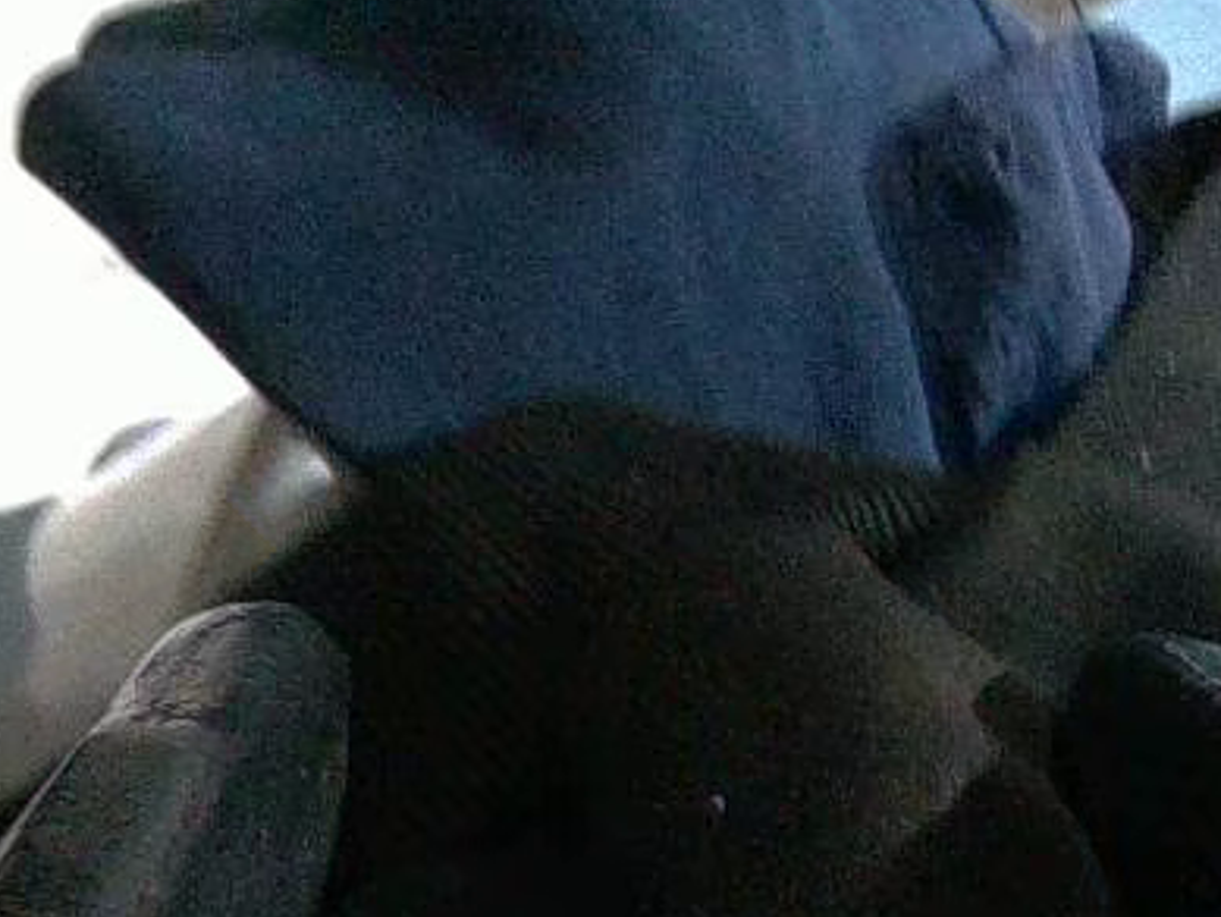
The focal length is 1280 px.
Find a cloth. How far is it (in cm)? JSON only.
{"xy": [554, 139], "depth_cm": 15.1}
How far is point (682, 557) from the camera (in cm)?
10.9
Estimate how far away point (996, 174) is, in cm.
17.1
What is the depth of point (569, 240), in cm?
14.9
